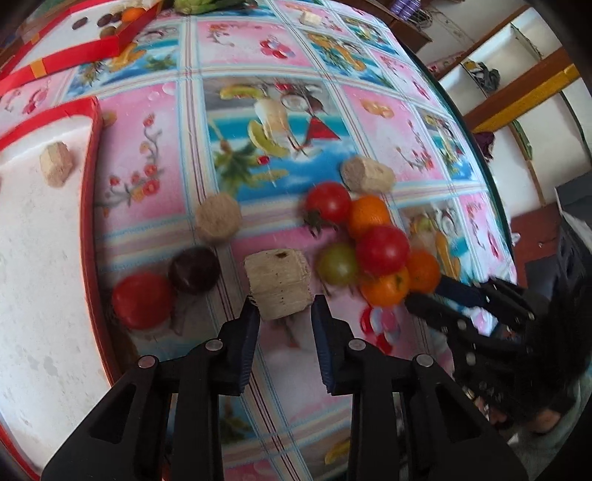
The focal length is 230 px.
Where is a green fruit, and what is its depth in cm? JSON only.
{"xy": [336, 261], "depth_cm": 13.4}
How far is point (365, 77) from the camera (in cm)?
23.1
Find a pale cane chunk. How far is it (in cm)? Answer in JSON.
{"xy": [278, 274], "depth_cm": 10.2}
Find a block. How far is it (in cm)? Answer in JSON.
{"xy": [362, 174], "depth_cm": 14.8}
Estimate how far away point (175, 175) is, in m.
0.131
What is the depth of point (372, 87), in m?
0.227
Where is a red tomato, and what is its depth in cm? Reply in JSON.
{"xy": [383, 249], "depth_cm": 11.2}
